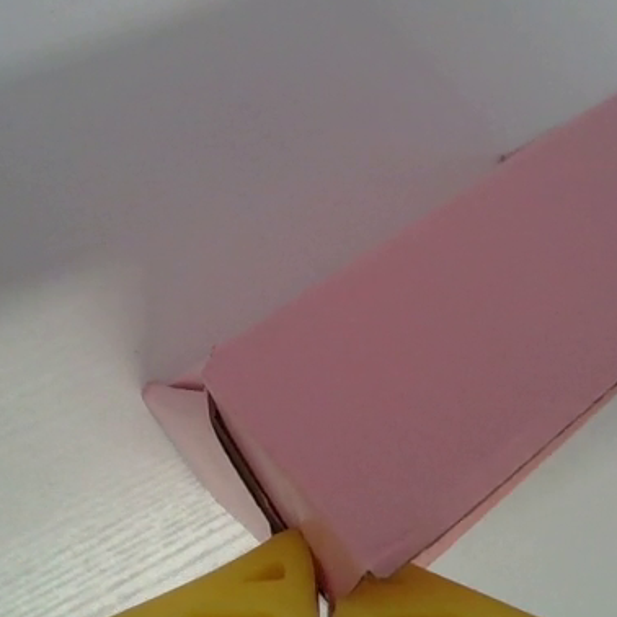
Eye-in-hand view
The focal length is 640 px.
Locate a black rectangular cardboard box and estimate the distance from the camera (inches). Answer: not found
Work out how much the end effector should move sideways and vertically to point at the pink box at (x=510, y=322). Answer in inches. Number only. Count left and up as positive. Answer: (-1.0, 1.3)
